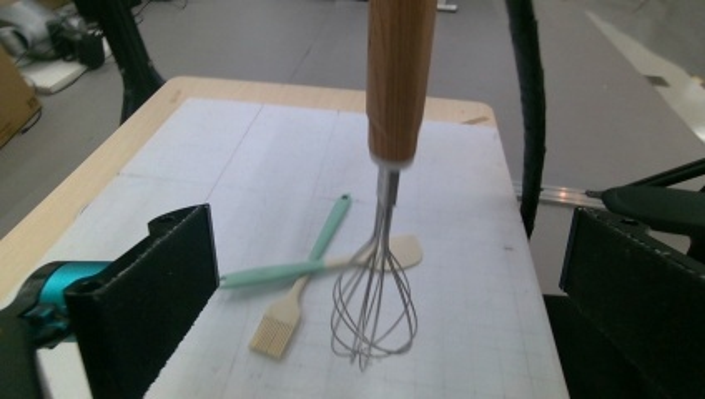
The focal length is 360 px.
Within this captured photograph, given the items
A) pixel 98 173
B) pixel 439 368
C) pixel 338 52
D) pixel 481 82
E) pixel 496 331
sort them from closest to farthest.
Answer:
pixel 439 368 < pixel 496 331 < pixel 98 173 < pixel 481 82 < pixel 338 52

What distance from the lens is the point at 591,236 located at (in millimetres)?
84

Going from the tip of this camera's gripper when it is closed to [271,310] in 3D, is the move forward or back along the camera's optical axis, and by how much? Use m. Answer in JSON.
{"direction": "forward", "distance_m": 0.213}

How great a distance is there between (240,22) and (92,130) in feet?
4.203

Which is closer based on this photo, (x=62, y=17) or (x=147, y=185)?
(x=147, y=185)

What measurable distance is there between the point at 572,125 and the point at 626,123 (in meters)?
0.271

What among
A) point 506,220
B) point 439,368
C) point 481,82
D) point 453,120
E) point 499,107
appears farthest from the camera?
point 481,82

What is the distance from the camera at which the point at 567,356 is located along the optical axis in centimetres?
39.0

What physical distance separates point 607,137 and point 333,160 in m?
1.616

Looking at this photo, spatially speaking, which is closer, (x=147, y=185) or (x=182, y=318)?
(x=182, y=318)

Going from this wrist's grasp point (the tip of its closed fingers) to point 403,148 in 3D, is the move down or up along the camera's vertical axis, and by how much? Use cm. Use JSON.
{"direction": "up", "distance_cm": 2.4}

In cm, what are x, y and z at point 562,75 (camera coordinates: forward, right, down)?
(199.9, 117.1, -68.9)

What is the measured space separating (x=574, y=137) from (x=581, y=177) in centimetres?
28.4

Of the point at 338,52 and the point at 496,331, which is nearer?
the point at 496,331

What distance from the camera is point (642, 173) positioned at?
1420mm

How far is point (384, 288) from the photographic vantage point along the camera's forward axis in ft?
1.157

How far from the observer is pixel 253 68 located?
1950mm

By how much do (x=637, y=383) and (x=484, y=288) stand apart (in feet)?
0.631

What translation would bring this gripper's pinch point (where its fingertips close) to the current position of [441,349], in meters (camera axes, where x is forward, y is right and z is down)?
(0.199, 0.067, 0.124)

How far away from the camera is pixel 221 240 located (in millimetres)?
388

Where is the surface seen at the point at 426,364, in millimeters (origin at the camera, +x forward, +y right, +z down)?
(303, 62, 140)

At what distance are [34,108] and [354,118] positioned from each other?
5.904ft

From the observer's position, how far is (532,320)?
33.4cm

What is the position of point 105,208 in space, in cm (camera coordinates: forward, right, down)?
(41.5, -28.7, 1.1)

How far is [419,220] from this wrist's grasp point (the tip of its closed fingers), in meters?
0.311

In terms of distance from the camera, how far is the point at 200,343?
12.22 inches

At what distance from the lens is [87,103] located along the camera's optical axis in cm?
170.8
